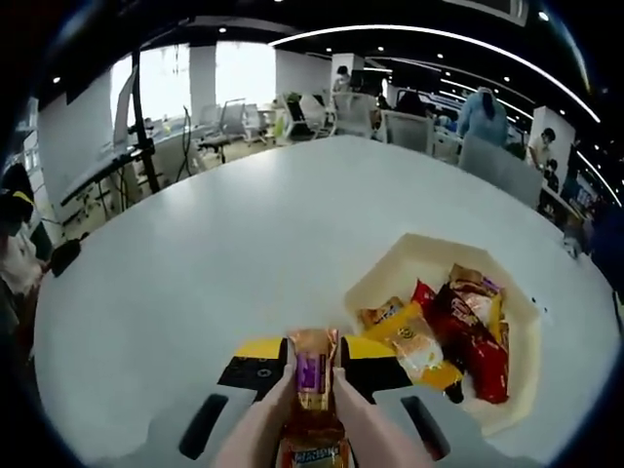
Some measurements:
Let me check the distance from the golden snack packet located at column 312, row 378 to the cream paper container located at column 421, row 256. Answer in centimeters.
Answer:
16.8
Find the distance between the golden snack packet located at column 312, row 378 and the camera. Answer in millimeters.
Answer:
86
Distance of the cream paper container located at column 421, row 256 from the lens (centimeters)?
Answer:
19.8
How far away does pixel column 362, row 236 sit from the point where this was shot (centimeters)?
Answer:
25.2
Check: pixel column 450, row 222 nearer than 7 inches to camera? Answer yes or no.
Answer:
no
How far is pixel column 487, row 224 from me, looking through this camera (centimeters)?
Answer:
30.0
